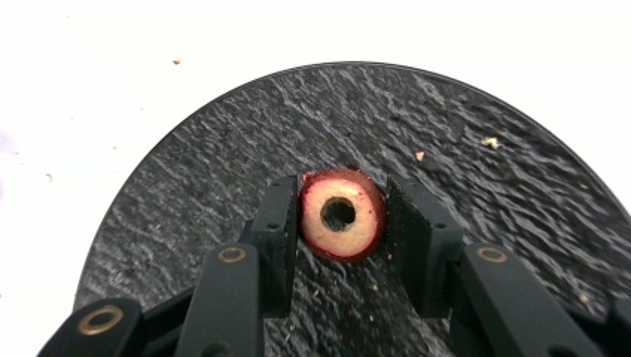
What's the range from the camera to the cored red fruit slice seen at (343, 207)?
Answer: Roughly 4in.
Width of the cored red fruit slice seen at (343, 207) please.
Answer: My estimate is 1in.
